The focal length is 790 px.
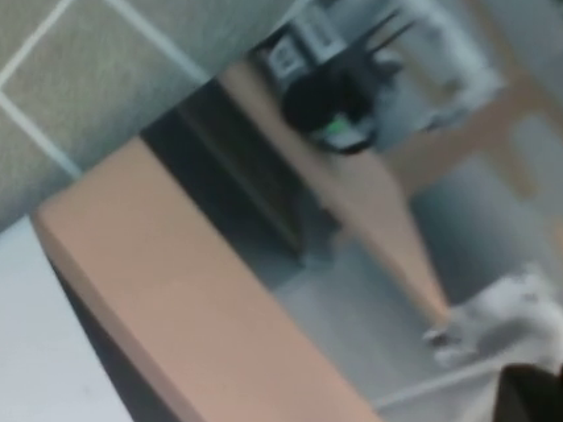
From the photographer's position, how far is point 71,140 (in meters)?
0.198

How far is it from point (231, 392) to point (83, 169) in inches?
2.69

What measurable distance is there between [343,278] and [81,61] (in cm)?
8.9

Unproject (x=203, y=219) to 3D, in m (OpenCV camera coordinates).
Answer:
(-0.017, 0.002, 0.175)

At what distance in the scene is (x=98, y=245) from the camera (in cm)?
17.9

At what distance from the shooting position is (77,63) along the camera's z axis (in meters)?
0.200

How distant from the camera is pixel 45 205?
18.5cm

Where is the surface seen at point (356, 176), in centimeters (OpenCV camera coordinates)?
(1.6, -0.7, 16.9)

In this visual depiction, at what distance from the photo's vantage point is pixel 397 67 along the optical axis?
0.562 feet

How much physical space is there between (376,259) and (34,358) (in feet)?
0.266

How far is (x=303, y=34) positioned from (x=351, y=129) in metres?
0.025

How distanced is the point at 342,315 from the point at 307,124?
4.2cm

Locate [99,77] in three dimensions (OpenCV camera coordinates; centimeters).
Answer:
(-4.6, -3.4, 19.9)

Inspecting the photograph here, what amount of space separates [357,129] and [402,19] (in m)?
0.026

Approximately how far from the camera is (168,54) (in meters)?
0.196

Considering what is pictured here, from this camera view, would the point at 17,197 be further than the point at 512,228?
Yes

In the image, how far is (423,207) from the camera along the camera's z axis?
6.51 inches

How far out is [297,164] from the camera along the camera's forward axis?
17.2 cm

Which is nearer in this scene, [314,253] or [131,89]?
[314,253]

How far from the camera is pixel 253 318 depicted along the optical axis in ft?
0.556

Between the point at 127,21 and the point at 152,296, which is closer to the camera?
the point at 152,296
